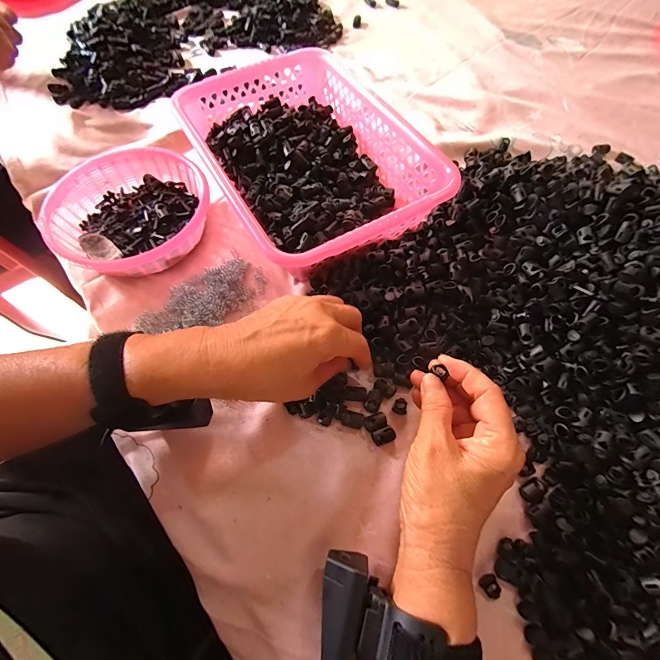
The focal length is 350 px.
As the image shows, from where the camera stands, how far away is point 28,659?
0.195 metres

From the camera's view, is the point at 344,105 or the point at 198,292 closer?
the point at 198,292

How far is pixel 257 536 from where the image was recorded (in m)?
0.276

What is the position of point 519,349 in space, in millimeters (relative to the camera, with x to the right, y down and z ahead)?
(178, 18, 326)

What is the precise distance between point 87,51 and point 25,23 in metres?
0.234

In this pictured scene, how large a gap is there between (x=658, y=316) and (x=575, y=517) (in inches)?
6.84

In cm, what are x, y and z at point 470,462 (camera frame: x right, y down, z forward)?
(8.9, 8.4, 22.0)

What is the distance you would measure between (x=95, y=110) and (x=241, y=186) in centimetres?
30.7

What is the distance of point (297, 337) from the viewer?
0.245 meters

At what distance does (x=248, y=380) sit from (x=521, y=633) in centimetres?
26.6

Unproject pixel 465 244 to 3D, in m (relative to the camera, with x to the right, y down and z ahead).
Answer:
(0.148, -0.094, 0.381)

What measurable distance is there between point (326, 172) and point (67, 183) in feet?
0.967

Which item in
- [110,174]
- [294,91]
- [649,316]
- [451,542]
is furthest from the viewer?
[294,91]

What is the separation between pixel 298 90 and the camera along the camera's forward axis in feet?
1.573

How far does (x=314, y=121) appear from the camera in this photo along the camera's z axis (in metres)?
0.453

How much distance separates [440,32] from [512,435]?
711mm

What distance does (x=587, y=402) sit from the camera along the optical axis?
0.973 feet

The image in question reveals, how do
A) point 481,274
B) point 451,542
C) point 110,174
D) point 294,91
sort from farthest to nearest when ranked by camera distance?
1. point 294,91
2. point 110,174
3. point 481,274
4. point 451,542

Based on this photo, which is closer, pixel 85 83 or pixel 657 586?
pixel 657 586

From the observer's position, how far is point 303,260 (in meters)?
0.304

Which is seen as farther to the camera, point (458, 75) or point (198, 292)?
point (458, 75)

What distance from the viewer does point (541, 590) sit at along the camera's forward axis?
254 mm

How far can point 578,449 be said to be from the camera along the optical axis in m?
0.279
